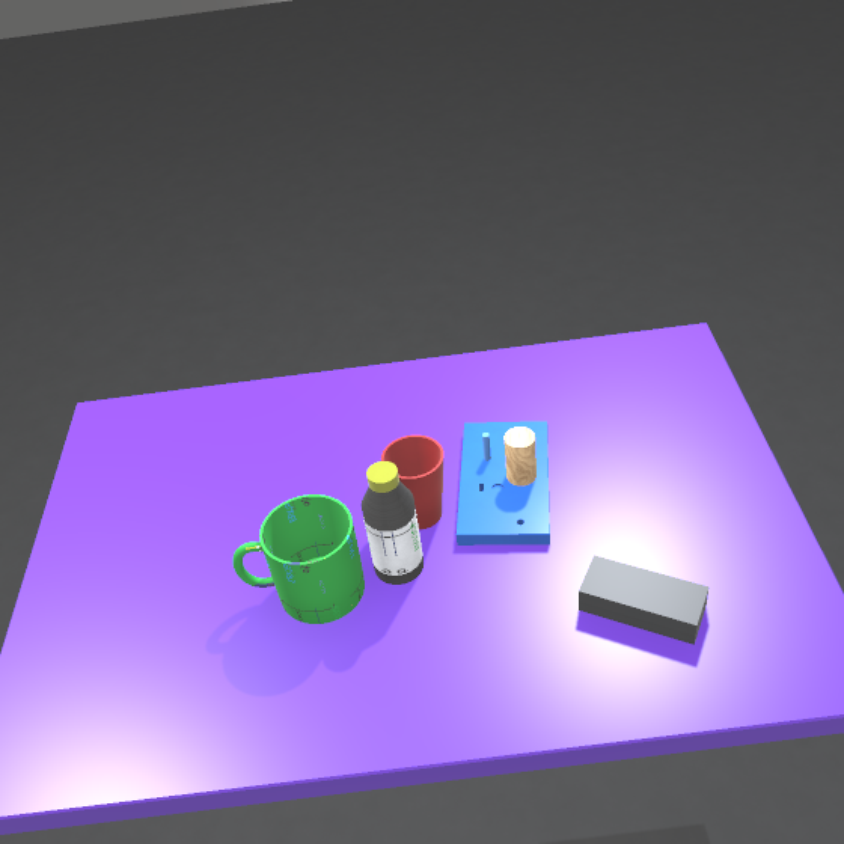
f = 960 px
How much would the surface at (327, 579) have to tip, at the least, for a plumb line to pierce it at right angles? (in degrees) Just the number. 89
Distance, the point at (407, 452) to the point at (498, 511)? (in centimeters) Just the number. 12
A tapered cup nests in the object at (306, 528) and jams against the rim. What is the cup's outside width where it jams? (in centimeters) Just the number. 9
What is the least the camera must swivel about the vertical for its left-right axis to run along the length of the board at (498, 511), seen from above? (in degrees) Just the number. 85
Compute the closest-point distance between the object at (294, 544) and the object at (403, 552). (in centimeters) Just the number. 1
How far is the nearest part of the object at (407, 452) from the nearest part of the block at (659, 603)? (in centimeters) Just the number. 17
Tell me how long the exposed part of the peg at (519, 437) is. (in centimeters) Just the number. 6
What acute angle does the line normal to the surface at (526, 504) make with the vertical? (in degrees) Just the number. 0
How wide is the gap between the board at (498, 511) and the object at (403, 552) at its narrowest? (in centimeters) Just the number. 4
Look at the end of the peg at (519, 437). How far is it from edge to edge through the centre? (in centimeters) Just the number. 3
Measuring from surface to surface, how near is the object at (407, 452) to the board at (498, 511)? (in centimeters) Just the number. 2
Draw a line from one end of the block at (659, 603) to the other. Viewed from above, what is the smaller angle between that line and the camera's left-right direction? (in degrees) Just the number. 25
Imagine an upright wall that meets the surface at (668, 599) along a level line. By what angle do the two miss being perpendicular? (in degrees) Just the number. 0
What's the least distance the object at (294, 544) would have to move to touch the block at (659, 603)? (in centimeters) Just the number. 22
